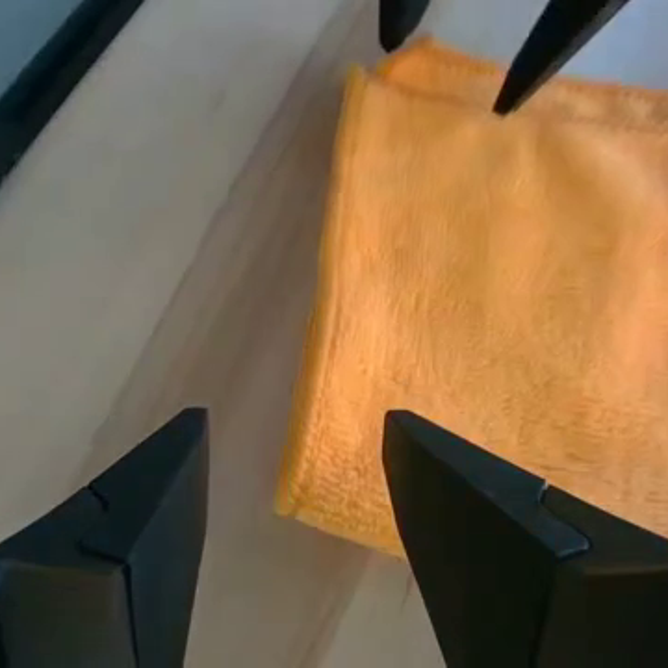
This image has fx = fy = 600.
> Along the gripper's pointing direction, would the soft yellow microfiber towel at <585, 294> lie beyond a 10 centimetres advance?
Nope.
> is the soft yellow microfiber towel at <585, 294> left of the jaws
Nope.
